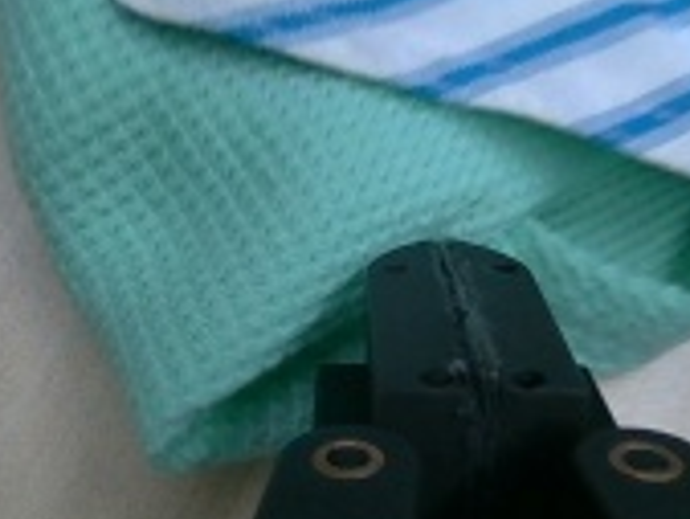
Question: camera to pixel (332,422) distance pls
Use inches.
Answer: 3.2

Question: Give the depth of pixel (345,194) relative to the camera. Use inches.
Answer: 3.6

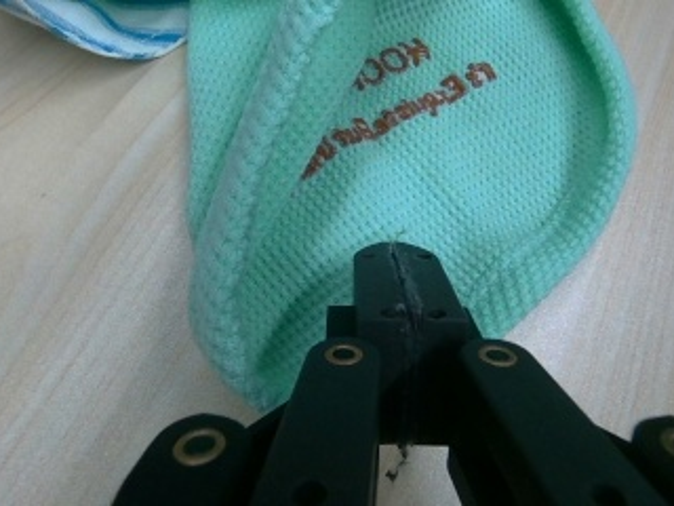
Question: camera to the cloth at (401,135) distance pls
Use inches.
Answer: 5.1

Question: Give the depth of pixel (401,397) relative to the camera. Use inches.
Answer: 3.0

